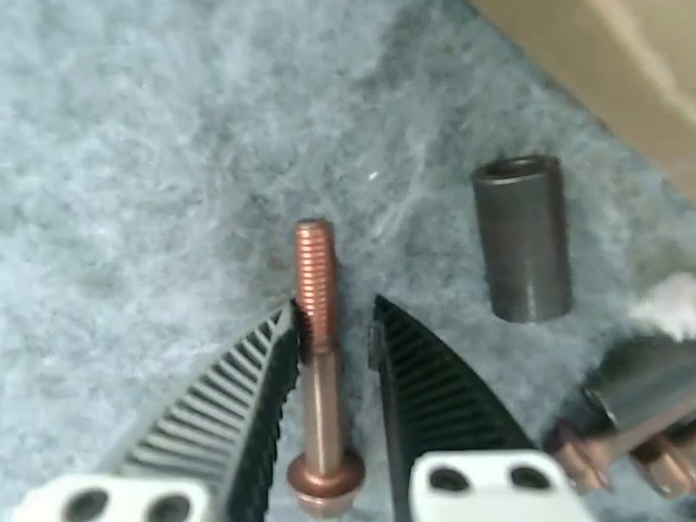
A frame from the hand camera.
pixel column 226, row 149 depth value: 11.4 cm
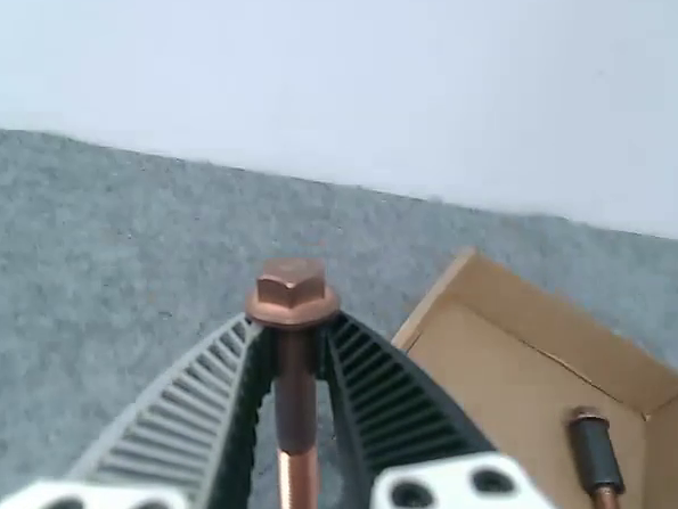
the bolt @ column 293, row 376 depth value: 12.0 cm
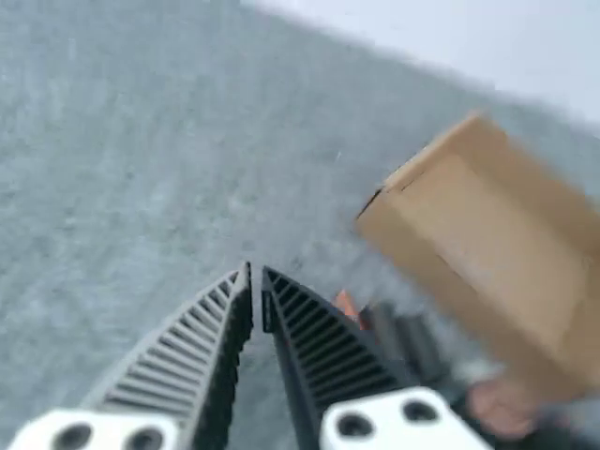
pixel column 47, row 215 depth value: 20.6 cm
